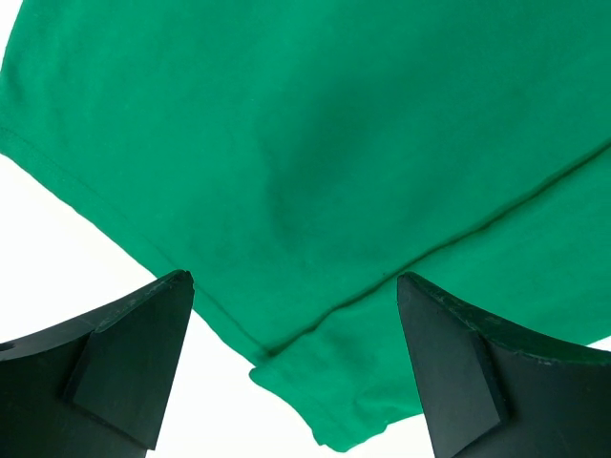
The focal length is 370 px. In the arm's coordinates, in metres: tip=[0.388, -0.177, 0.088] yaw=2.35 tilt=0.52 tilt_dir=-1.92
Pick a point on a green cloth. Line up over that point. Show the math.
Green cloth: pixel (296, 152)
Spot straight below the gripper: (325, 216)
Gap right in the picture: about -0.016 m
Gap up in the picture: about 0.035 m
Picture right, in the arm's axes = (cos(yaw), sin(yaw)) = (cos(2.35), sin(2.35)) = (-0.703, 0.711)
Picture up, in the arm's axes = (-sin(yaw), cos(yaw)) = (-0.711, -0.703)
Move = gap right * picture right + gap up * picture up = -0.016 * (-0.703, 0.711) + 0.035 * (-0.711, -0.703) = (-0.014, -0.036) m
New position = tip + move = (0.388, -0.177) + (-0.014, -0.036) = (0.374, -0.213) m
Length of the move = sqrt((-0.014)^2 + (-0.036)^2) = 0.039 m
Lined up before the move (within 0.02 m)? 0.039 >= 0.02, so no
